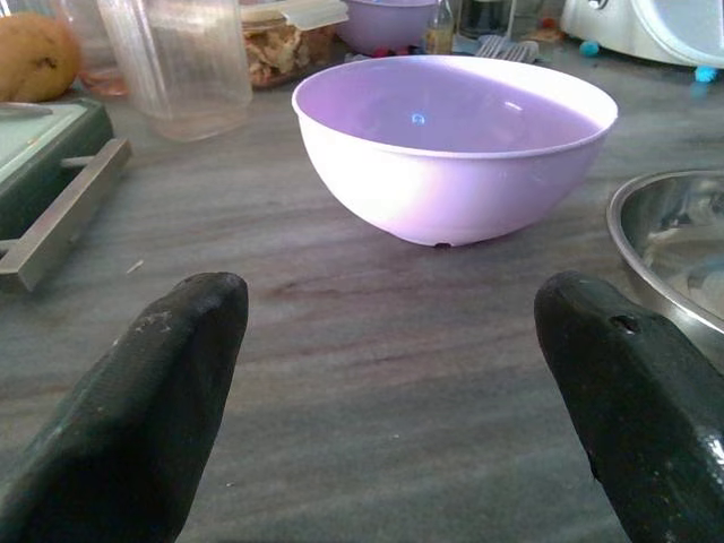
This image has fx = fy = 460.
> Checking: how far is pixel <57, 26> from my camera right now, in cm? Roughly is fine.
38 centimeters
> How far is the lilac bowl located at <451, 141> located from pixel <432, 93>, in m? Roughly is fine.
0.03 meters
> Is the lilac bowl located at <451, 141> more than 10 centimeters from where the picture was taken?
yes
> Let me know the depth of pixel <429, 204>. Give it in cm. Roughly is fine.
17 centimeters
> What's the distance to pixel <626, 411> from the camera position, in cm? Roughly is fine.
7 centimeters
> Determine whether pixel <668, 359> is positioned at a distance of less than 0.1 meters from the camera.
yes
